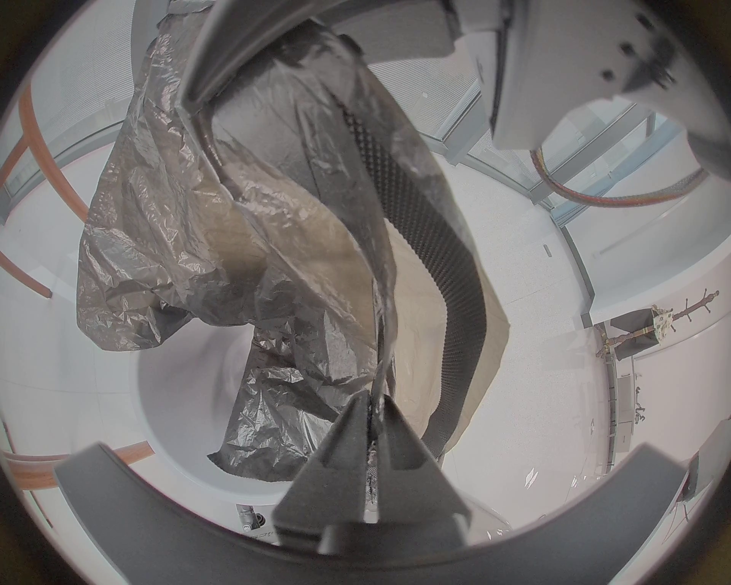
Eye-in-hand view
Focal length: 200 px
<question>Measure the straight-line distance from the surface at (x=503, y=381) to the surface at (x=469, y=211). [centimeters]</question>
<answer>75.3 cm.</answer>
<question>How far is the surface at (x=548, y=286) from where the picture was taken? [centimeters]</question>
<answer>97.5 cm.</answer>
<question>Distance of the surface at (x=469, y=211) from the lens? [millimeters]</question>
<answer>842 mm.</answer>
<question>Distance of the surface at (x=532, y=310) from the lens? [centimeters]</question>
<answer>77.8 cm.</answer>
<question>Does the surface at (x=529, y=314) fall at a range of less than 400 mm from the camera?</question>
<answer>No.</answer>
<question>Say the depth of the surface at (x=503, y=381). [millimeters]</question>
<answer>543 mm.</answer>
